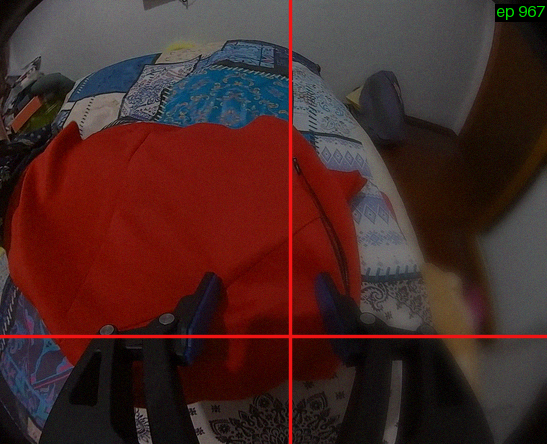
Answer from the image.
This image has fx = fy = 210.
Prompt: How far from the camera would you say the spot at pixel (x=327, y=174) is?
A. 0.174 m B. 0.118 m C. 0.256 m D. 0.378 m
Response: A.

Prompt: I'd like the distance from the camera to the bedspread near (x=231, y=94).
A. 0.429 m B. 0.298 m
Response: B.

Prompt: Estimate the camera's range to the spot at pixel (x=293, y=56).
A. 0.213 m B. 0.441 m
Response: B.

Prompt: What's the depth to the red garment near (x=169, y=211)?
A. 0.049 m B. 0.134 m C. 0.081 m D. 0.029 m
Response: B.

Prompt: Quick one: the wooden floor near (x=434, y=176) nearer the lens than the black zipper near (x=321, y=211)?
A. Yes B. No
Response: B.

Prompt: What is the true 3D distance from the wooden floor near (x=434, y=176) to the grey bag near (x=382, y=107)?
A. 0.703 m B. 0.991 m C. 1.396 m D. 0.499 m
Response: D.

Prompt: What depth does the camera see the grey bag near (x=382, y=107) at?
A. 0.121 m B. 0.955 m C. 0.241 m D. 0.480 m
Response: B.

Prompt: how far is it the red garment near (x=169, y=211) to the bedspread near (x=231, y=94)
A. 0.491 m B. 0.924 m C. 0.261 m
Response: C.

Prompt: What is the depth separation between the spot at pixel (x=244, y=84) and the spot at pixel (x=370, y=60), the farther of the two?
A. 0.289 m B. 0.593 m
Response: B.

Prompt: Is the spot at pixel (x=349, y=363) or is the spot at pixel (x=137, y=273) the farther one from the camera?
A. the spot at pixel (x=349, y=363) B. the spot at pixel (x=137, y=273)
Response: B.

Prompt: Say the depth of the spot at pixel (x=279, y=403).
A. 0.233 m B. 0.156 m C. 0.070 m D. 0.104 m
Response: D.

